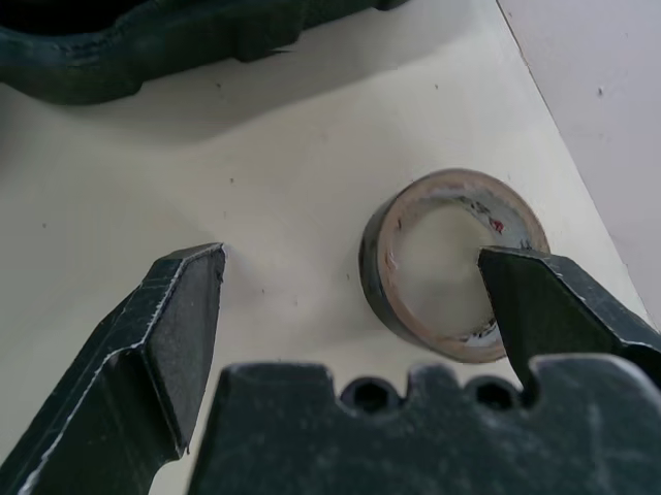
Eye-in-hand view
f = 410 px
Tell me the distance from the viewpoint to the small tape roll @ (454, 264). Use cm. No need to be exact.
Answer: 12 centimetres
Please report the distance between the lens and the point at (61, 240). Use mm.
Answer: 99 millimetres
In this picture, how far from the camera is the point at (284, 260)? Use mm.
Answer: 111 millimetres
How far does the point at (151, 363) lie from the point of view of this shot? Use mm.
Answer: 61 millimetres
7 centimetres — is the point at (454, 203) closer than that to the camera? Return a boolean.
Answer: false
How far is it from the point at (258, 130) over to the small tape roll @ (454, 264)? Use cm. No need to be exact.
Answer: 7 centimetres
